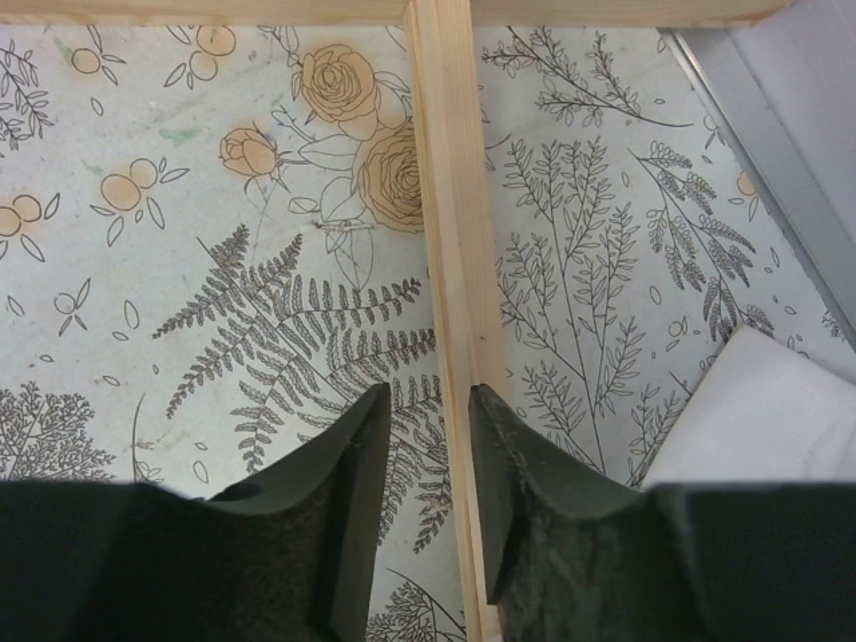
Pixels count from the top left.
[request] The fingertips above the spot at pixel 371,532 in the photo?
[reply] Yes.
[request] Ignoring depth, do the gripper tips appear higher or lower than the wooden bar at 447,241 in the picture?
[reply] The gripper tips are lower in the picture.
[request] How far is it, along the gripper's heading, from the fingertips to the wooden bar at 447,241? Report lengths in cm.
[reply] Roughly 4.0 cm ahead of the tips.
